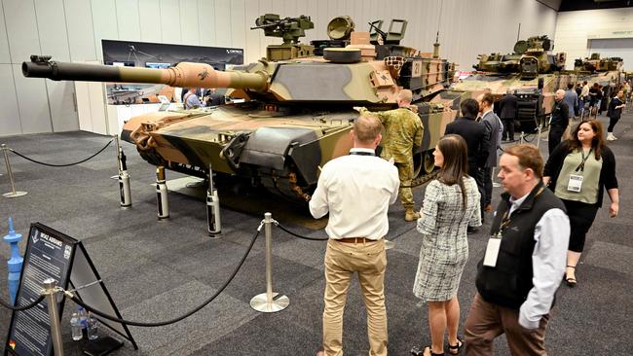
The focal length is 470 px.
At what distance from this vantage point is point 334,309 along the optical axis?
326cm

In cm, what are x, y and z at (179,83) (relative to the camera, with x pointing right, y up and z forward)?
(-171, 118, 586)

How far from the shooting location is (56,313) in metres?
2.80

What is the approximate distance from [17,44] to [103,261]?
1201cm

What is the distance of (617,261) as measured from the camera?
18.4ft

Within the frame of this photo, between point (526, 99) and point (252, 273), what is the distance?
12085mm

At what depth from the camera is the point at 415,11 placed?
26.4 m

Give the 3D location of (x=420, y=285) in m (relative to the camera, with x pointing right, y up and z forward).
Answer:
(0.73, -0.75, 3.29)

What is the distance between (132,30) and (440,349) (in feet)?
51.6

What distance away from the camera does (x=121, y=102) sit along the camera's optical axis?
590 inches

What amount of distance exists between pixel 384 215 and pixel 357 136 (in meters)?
0.56

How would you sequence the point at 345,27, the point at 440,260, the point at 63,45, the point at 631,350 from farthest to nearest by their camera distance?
1. the point at 63,45
2. the point at 345,27
3. the point at 631,350
4. the point at 440,260

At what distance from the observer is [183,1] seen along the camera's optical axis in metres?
17.0

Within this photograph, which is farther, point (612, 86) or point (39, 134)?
point (612, 86)

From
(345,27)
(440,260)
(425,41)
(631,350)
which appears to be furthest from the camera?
(425,41)

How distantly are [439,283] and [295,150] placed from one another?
2.85 metres

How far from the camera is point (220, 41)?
18.4 metres

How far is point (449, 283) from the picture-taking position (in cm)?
324

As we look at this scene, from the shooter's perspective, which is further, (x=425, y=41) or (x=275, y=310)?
(x=425, y=41)

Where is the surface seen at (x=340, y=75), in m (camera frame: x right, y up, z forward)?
(0.37, 1.58, 7.22)

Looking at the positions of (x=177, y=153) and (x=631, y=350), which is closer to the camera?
(x=631, y=350)

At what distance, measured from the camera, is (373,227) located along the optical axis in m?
3.12

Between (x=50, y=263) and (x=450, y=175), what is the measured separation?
9.60ft
